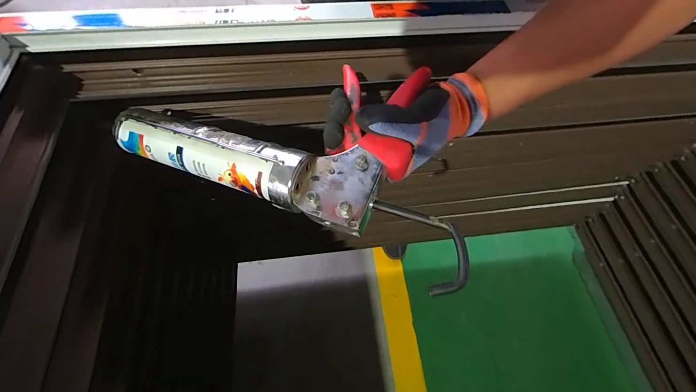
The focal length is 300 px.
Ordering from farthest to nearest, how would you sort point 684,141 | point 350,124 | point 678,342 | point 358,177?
point 678,342, point 684,141, point 350,124, point 358,177

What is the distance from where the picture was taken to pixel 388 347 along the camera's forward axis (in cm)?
100.0

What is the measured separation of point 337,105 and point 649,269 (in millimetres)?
1162

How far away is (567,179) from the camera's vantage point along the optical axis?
0.830 meters

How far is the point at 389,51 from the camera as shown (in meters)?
0.360

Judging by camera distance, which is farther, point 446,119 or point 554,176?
point 554,176

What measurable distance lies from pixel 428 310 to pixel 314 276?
1.572ft

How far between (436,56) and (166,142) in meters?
0.325

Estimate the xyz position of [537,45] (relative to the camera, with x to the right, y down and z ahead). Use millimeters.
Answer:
(163, -129, 262)

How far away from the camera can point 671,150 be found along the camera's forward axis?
2.471ft

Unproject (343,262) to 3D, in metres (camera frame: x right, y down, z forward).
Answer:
(-0.016, 0.246, 1.118)

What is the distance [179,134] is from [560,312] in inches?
55.46

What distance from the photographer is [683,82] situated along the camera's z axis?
48.1 centimetres

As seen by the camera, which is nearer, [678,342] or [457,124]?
[457,124]

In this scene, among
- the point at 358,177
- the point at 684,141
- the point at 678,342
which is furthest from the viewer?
the point at 678,342

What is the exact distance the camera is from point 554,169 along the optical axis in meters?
0.826

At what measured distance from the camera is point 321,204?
0.252 metres

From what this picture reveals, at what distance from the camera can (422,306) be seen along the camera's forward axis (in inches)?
47.68

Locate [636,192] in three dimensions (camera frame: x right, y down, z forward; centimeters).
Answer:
(87.2, -1.2, 92.1)

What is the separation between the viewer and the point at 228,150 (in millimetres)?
281

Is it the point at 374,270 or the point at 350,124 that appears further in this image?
the point at 374,270

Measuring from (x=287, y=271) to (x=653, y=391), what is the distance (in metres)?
1.237

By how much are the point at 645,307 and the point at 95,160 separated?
4.635 feet
